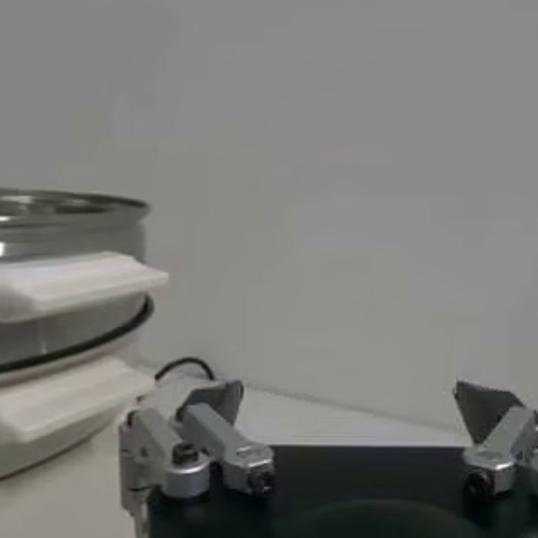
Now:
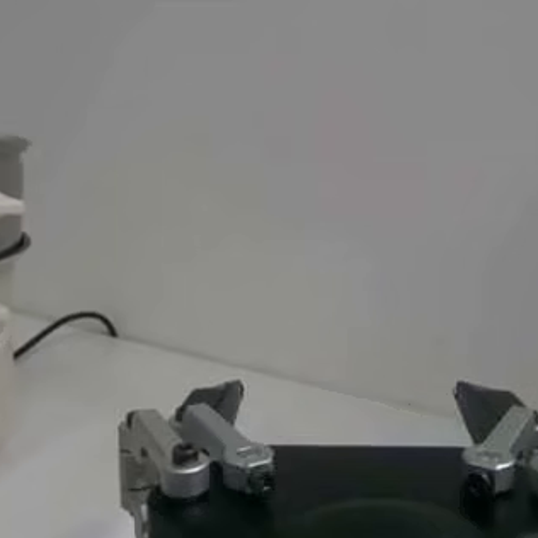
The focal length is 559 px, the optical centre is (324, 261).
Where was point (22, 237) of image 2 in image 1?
[146, 300]
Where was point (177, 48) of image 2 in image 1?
[265, 93]
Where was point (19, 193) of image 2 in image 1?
[145, 257]
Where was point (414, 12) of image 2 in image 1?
[510, 40]
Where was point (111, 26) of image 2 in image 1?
[198, 77]
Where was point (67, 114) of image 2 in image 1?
[158, 165]
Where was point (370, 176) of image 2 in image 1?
[471, 208]
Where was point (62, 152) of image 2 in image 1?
[155, 201]
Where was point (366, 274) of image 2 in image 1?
[472, 309]
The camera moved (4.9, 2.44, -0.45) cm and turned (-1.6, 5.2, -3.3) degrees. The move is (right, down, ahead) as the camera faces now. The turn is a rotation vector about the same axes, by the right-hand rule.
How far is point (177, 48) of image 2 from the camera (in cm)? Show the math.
Same point in image 1: (265, 93)
Lens distortion: small
Corrected for the turn = (265, 93) rotated by (1.6, -5.2, 3.3) degrees = (223, 69)
Parallax in x = 223 - 177 = 46 px
Pixels from centre = 223 - 324 = -101 px
Depth = (focal length × move right - pixels from centre × move ahead) / parallax = (559 × 4.9 - (-101) × (-0.45)) / 46 = (2739.1 - 45.45) / 46 = 2693.65 / 46 = 58.6 cm
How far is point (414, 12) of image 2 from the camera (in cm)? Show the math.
Same point in image 1: (510, 40)
Lens distortion: small
Corrected for the turn = (510, 40) rotated by (1.6, -5.2, 3.3) degrees = (469, 37)
Parallax in x = 469 - 414 = 55 px
Pixels from centre = 469 - 324 = 145 px
Depth = (focal length × move right - pixels from centre × move ahead) / parallax = (559 × 4.9 - 145 × (-0.45)) / 55 = (2739.1 - (-65.25)) / 55 = 2804.35 / 55 = 51.0 cm
